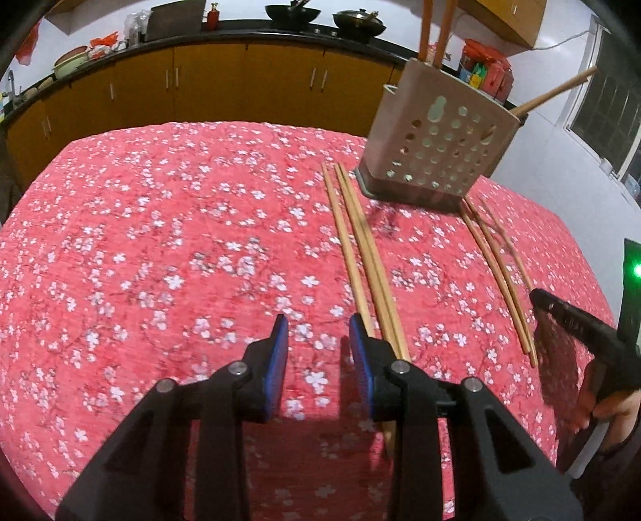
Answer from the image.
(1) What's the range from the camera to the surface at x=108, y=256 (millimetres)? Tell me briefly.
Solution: The z-distance from the camera to the surface at x=108, y=256 is 134 mm.
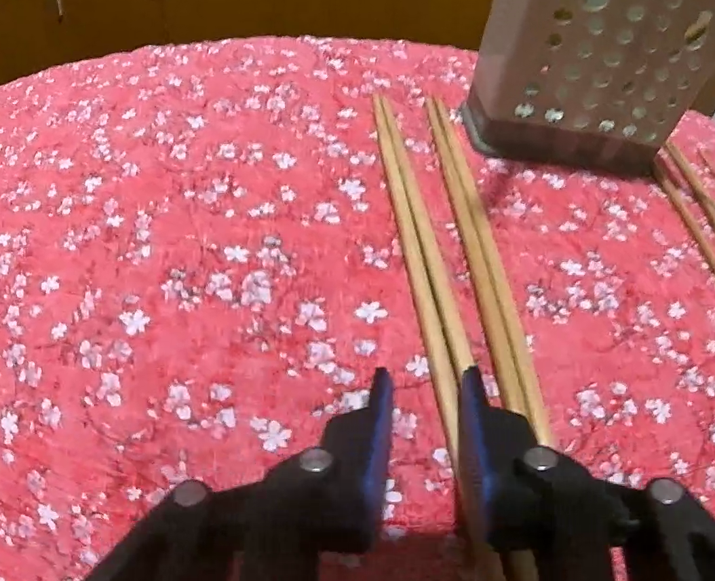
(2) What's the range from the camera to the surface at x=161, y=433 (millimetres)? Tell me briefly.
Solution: The z-distance from the camera to the surface at x=161, y=433 is 120 mm.
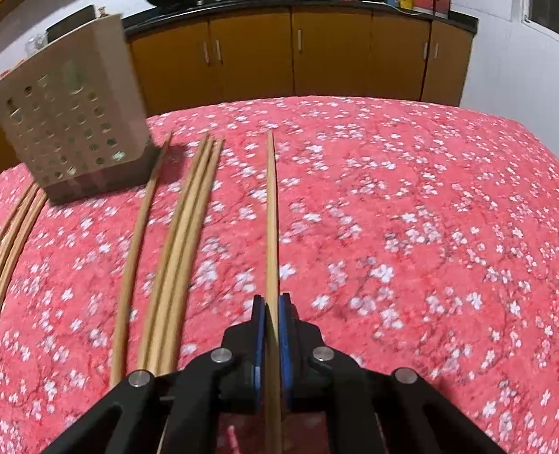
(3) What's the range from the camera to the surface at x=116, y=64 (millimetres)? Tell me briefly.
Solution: The z-distance from the camera to the surface at x=116, y=64 is 139 mm.
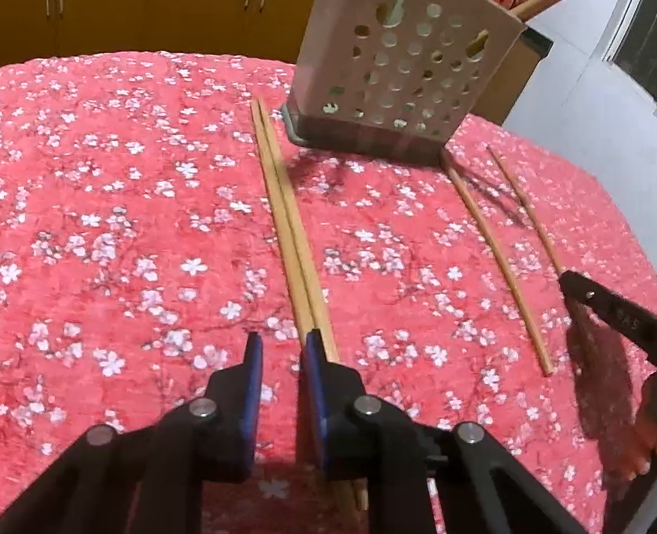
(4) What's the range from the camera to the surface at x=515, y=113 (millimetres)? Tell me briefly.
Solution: The z-distance from the camera to the surface at x=515, y=113 is 1654 mm.
